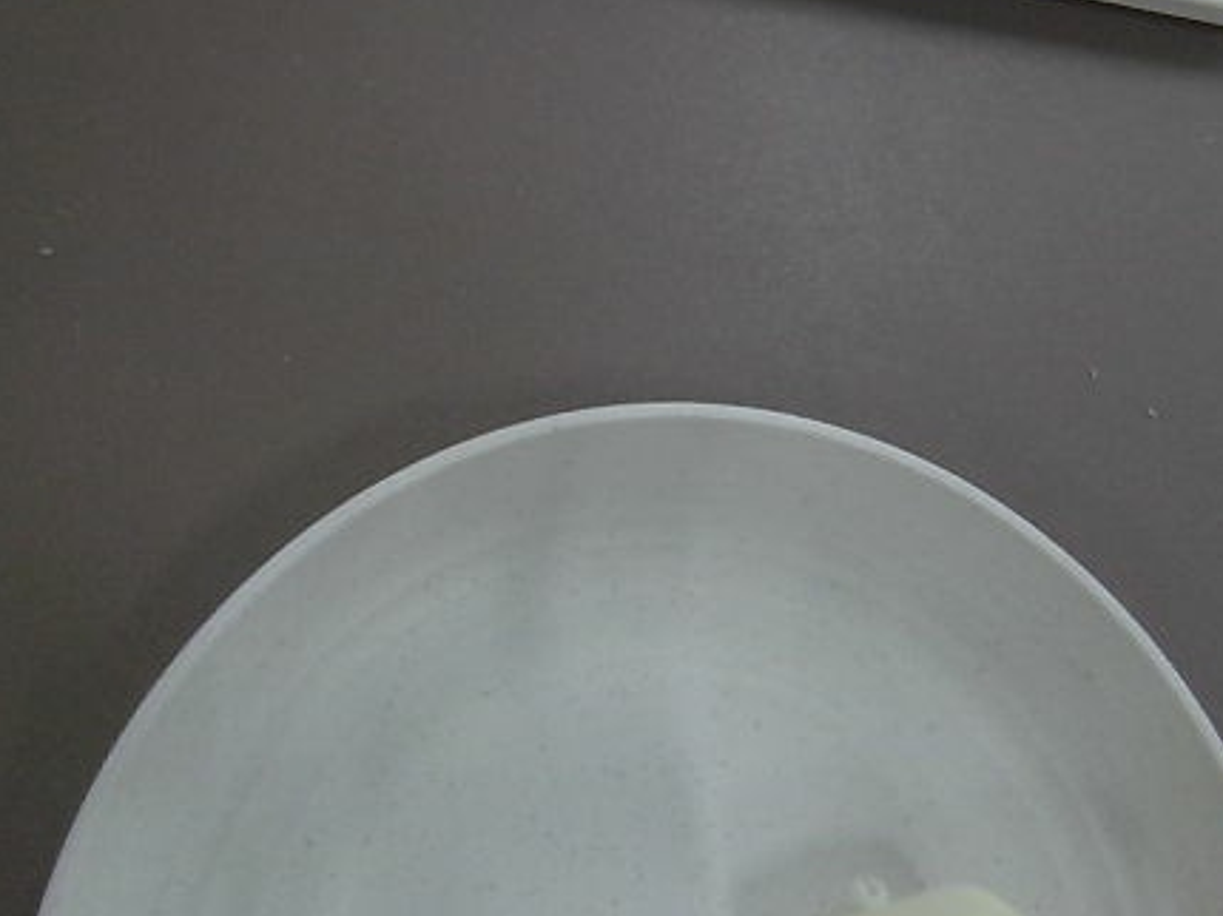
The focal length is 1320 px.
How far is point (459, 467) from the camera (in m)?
0.221
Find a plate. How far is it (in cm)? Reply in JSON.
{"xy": [530, 758], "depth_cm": 22.7}
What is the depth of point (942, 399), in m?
0.275
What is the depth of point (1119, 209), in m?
0.302
